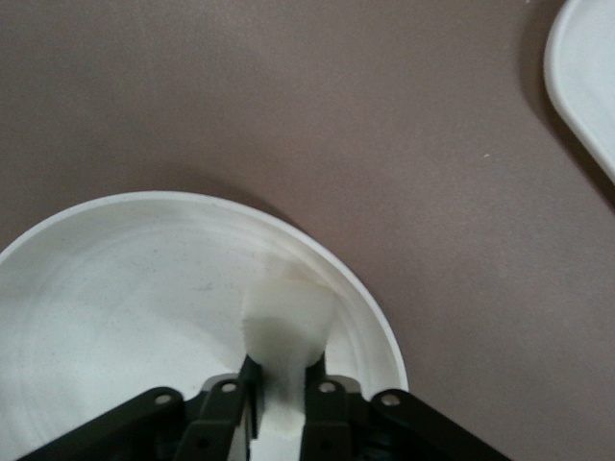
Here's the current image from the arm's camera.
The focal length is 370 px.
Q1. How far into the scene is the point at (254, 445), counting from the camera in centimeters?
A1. 18.4

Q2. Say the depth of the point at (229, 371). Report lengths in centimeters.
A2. 17.6

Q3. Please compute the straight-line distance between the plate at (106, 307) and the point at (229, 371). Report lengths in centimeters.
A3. 6.4

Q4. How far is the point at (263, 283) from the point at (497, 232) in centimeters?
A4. 10.4

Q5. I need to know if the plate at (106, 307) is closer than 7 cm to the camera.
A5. No

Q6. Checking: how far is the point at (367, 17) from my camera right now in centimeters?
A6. 14.5

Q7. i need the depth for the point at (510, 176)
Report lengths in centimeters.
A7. 15.8

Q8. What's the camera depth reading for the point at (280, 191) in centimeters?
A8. 16.1

